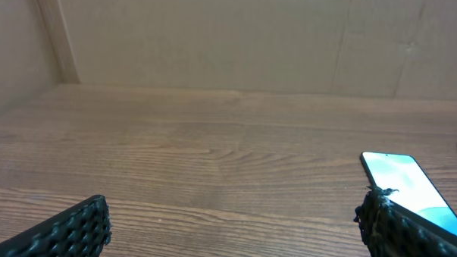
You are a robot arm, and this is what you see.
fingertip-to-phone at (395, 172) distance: 34.7 cm
